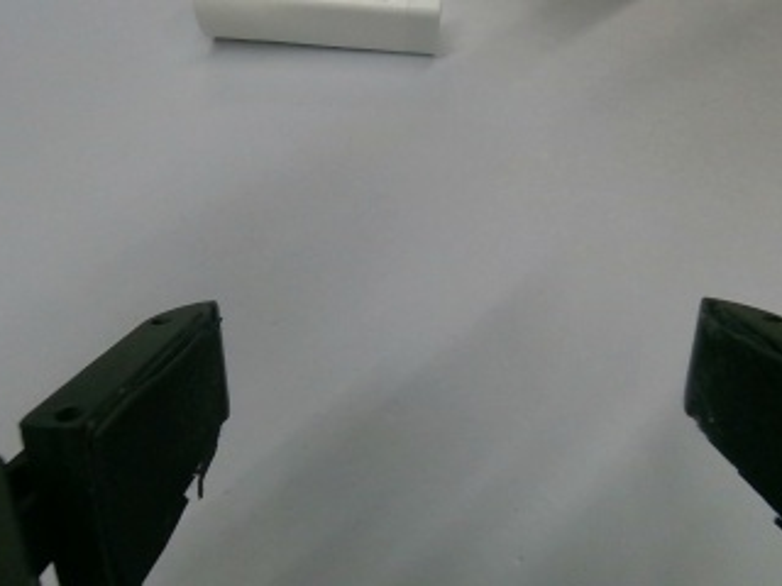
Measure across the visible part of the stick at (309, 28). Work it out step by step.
Real span ~ 8.8 cm
Opposite edges: (201, 28), (441, 28)
Apparent span = 441 - 201 = 240 px
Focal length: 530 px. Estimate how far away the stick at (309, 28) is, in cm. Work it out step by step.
Depth = focal length * real span / apparent span = 530 * 8.8 / 240 = 19.4 cm
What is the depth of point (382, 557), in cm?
12.4
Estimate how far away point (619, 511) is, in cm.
12.9
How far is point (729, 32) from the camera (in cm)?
21.0
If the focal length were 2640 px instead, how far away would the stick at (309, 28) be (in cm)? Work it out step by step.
Depth = focal length * real span / apparent span = 2640 * 8.8 / 240 = 96.8 cm
